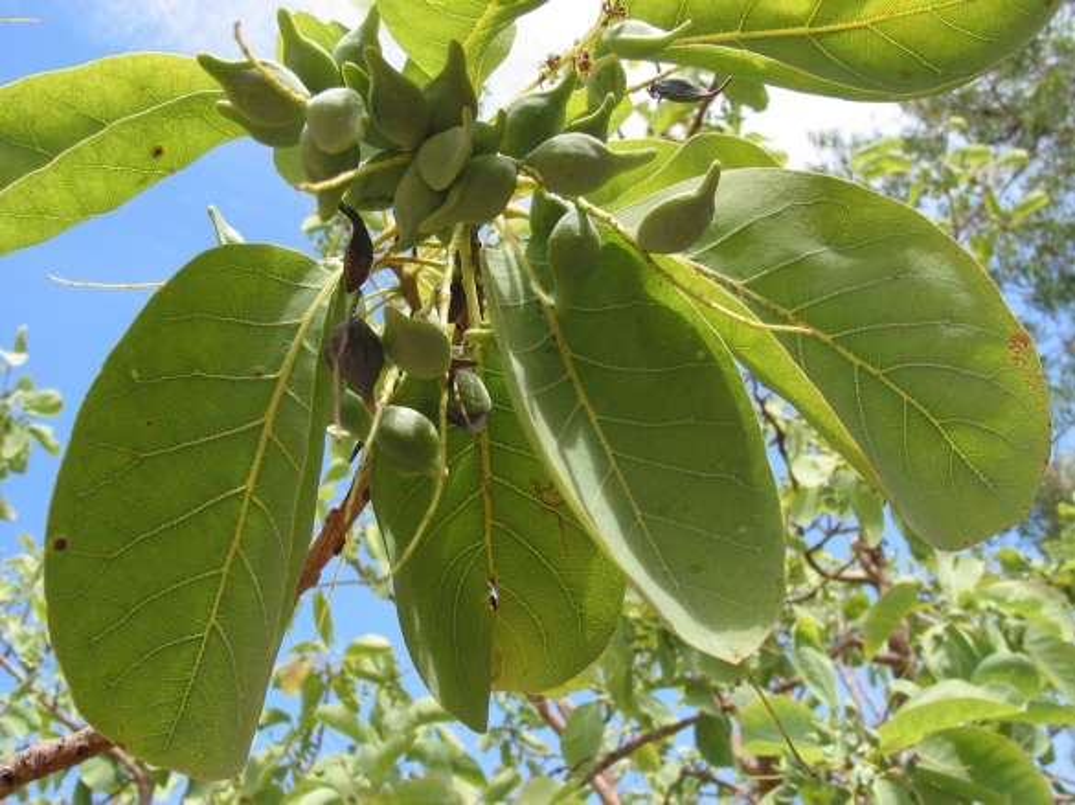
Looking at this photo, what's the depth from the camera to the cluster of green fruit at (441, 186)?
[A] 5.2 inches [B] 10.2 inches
B
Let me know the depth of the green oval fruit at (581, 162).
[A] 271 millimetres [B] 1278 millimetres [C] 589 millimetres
A
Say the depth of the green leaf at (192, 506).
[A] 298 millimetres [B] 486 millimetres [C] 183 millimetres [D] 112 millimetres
A
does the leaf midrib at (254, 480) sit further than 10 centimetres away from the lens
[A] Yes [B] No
A
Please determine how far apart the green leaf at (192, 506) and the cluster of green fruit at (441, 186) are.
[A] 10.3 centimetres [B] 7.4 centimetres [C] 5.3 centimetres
A
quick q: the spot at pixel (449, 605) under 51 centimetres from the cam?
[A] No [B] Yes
B
